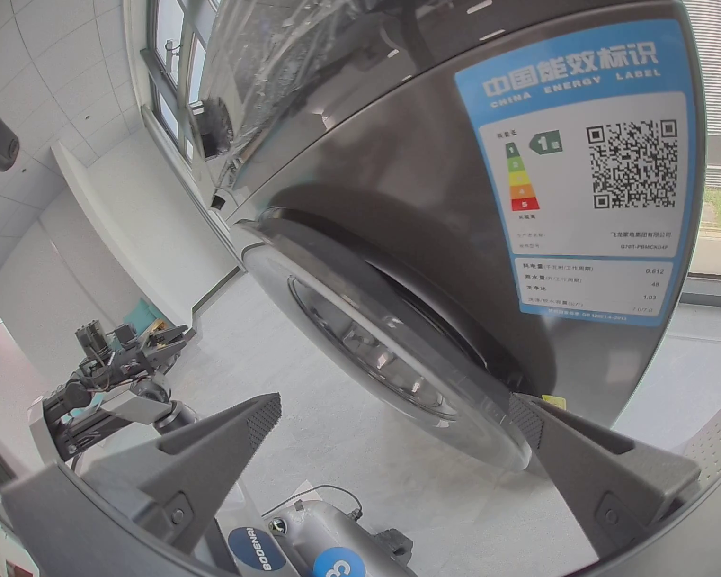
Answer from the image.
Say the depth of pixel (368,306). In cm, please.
Pixel (368,306) sits about 13.2 cm away.

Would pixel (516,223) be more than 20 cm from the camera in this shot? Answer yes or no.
no

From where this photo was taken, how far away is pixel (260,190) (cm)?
It's roughly 20.9 cm from the lens.

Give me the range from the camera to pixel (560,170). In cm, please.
Roughly 5.5 cm from the viewpoint.

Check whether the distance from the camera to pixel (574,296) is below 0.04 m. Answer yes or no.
no

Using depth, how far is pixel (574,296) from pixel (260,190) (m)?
Somewhere around 0.243 m.

